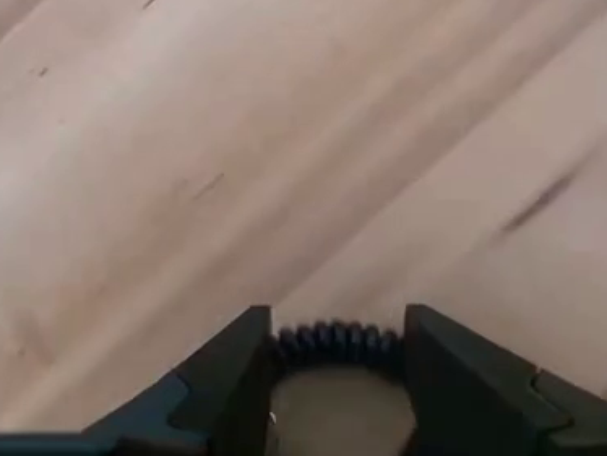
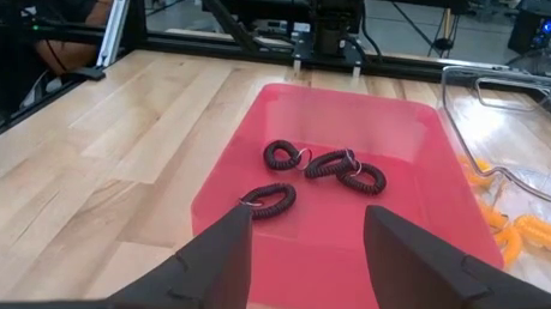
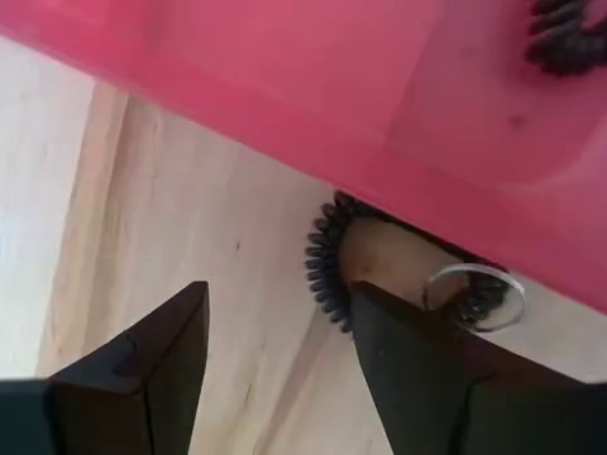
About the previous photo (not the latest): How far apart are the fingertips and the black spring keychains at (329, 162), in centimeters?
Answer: 30.4
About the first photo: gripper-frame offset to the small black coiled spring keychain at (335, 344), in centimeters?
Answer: left 0.2, down 0.1, back 0.3
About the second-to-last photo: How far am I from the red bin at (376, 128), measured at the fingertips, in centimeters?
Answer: 35.2
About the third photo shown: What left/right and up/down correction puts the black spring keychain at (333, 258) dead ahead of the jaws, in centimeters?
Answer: right 1.4, up 1.0
